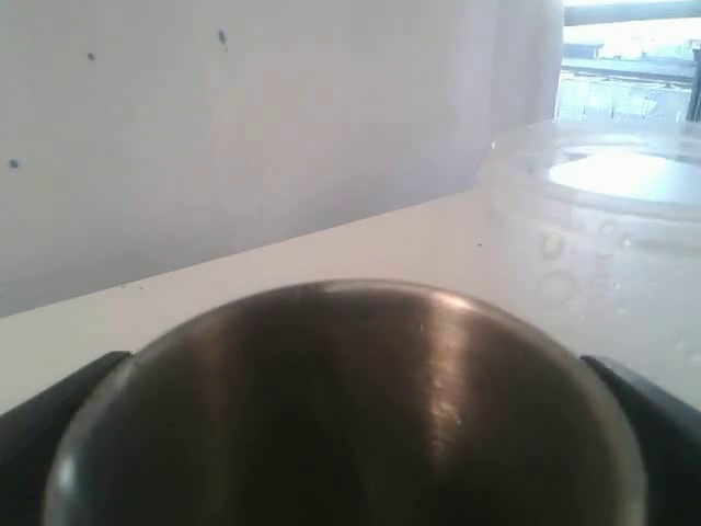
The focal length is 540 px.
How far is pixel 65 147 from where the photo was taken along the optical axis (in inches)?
15.07

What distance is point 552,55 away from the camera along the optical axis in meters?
0.632

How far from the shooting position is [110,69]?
0.382 metres

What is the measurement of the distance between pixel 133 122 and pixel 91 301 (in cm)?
13.6

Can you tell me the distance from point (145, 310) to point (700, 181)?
1.824 feet

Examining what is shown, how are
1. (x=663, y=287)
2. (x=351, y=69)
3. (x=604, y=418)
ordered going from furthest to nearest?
(x=351, y=69), (x=663, y=287), (x=604, y=418)

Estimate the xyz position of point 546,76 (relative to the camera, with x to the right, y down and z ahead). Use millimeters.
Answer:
(231, -191, 638)

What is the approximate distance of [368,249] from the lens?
0.441 metres

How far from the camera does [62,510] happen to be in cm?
8.8

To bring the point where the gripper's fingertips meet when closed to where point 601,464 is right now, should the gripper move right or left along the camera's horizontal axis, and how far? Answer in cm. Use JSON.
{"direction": "right", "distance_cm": 4.6}

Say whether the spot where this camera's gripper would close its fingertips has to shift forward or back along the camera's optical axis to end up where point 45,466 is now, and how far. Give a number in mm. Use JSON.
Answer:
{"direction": "back", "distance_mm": 35}

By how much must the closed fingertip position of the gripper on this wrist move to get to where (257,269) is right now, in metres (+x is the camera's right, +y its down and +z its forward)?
(-0.073, -0.008, 0.302)

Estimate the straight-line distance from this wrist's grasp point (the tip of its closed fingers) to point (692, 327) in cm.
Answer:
29.3

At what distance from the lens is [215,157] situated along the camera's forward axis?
44.5 centimetres

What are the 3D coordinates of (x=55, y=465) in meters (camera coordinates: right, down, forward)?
(-0.047, 0.036, 0.087)

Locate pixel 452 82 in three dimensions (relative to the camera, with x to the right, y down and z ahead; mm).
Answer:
(108, -162, 563)

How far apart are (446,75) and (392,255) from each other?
228 mm

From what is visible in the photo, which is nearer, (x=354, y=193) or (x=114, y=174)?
(x=114, y=174)

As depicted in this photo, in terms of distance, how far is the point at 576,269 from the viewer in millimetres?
403

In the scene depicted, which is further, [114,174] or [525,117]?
[525,117]

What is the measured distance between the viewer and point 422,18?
515mm

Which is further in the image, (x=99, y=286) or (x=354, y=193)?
(x=354, y=193)

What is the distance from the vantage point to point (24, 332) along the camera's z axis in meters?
0.366

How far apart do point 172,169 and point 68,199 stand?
3.04 inches

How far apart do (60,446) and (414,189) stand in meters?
0.514

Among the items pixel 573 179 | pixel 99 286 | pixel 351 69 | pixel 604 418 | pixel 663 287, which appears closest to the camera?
pixel 604 418

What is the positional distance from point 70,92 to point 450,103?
35.9cm
